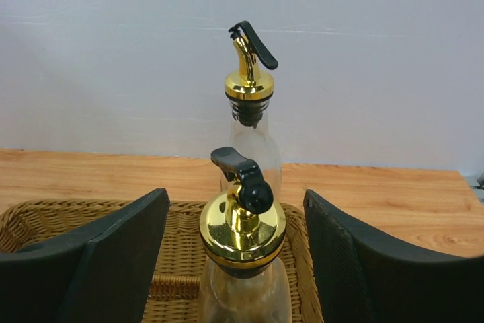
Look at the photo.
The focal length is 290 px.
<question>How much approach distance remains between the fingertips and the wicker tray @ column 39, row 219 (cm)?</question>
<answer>10.8 centimetres.</answer>
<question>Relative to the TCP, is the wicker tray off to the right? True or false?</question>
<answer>False.</answer>
